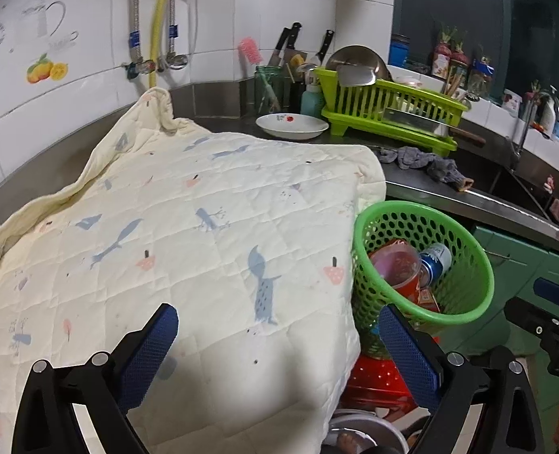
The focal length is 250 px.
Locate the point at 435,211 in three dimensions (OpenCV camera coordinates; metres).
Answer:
(0.316, -0.035, 0.434)

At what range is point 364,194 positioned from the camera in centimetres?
43.7

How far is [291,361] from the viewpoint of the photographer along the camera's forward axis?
0.184 metres

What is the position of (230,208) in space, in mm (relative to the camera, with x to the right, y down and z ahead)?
(-67, -25, 337)

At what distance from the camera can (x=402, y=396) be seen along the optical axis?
0.386 m

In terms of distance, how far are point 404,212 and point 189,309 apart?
0.423 m

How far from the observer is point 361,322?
0.400 m

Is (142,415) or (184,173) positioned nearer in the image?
(142,415)

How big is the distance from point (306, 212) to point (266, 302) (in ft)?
0.492

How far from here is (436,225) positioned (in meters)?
0.439

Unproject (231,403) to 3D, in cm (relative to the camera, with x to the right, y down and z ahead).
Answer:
(-3.6, 13.4, 15.3)

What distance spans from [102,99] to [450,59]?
1131 millimetres

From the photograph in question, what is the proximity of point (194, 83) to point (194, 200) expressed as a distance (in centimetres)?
57.6

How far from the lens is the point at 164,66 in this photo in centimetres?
53.9

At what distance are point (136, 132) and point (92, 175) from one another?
0.175 meters

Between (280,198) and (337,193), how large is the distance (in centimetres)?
8.9

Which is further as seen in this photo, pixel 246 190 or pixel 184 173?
pixel 184 173

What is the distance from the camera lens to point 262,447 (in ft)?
0.414

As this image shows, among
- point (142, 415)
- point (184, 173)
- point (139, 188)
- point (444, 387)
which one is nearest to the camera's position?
point (444, 387)

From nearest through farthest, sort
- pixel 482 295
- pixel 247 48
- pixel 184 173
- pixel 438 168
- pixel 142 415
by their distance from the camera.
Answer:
1. pixel 142 415
2. pixel 482 295
3. pixel 184 173
4. pixel 438 168
5. pixel 247 48

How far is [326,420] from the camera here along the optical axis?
15.8 cm

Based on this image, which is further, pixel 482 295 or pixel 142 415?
pixel 482 295

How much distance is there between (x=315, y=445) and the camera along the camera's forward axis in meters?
0.131
